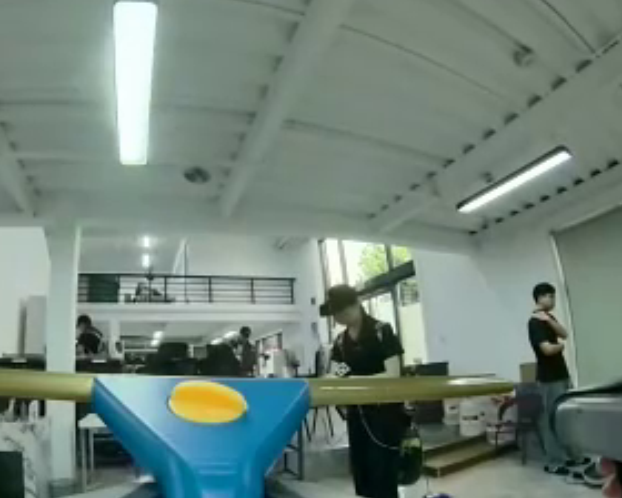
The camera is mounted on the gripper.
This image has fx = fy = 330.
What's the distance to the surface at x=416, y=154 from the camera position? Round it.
3.43 m, roughly.

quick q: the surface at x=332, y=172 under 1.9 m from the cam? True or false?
false

